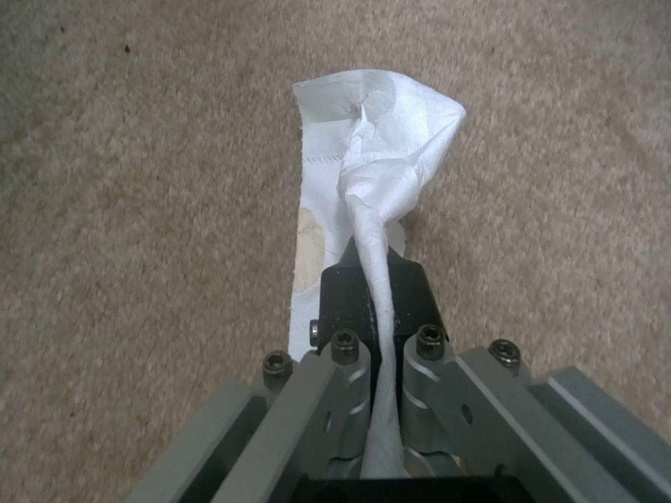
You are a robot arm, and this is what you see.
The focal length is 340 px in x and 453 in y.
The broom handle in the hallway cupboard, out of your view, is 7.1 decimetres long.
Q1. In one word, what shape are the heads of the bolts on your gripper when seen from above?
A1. Round

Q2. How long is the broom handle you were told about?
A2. 7.1 decimetres

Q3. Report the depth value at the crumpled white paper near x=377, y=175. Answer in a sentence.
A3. The camera sees the crumpled white paper near x=377, y=175 at a depth of 13.7 centimeters.

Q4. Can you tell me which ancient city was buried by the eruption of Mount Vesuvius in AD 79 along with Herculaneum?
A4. Pompeii

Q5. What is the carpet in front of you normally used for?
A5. It is used to cover a floor and make it softer and warmer.

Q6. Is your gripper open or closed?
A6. My gripper is closed, with its fingertips close together.

